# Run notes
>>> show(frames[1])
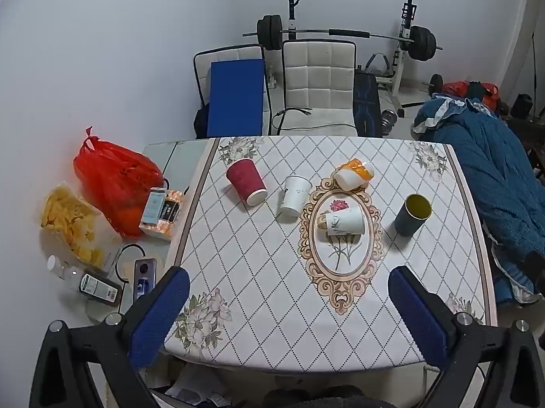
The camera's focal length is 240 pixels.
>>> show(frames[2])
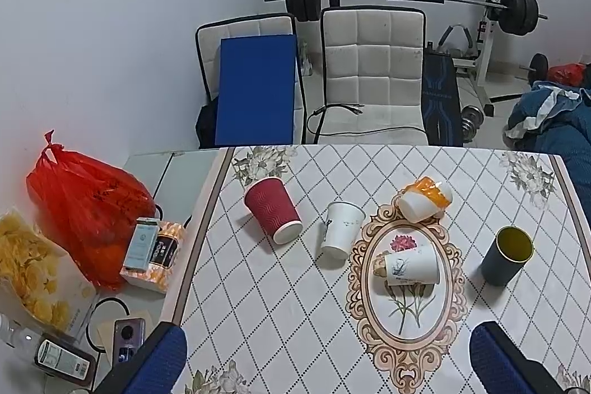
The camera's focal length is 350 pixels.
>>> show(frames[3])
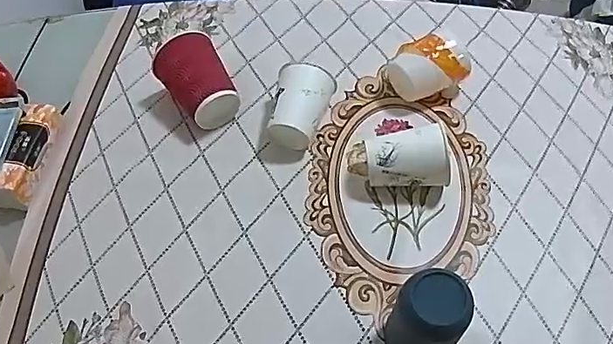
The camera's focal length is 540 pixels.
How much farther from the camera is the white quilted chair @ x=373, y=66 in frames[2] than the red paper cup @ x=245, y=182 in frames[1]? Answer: 64.4 centimeters
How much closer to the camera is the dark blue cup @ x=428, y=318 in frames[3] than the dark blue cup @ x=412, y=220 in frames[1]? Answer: 7.4 centimeters
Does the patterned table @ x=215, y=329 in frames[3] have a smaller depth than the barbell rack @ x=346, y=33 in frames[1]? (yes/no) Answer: yes
